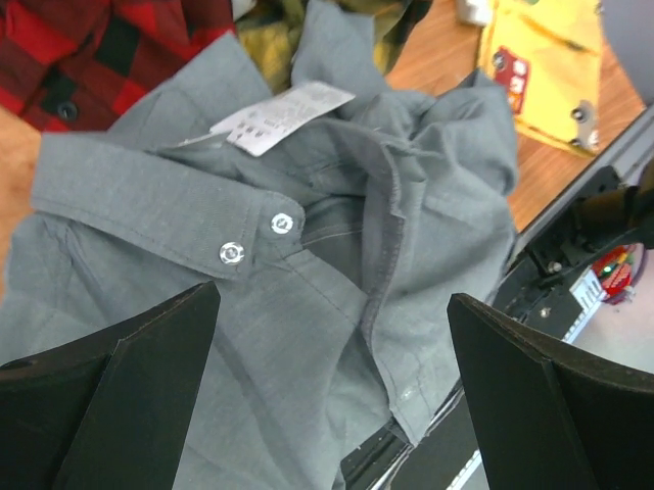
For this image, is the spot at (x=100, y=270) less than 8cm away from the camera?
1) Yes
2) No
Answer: 2)
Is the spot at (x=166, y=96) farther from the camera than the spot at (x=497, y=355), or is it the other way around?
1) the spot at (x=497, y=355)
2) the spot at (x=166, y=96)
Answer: 2)
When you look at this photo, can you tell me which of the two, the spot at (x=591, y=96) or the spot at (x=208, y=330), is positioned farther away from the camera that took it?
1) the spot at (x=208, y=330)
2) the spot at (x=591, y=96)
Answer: 2)
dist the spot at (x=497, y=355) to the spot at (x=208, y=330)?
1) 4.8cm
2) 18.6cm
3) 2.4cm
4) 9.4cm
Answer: 4)
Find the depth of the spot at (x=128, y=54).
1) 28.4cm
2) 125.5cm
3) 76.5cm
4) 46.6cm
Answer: 1)
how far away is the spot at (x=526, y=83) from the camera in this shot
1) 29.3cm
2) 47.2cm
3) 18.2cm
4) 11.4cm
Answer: 2)
